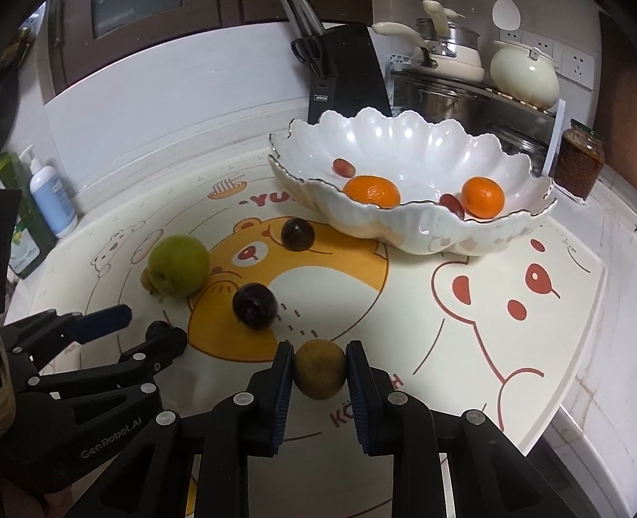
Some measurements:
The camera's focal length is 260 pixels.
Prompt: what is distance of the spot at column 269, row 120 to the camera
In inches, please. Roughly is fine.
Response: 19 inches

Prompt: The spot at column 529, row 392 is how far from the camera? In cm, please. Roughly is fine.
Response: 11 centimeters

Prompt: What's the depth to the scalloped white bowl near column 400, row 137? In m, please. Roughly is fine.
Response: 0.33 meters

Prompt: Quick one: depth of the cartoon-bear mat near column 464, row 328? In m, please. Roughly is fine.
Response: 0.15 meters

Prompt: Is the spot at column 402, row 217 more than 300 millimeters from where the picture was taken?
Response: No

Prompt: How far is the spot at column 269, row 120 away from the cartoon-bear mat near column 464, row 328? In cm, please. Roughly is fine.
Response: 51 centimeters

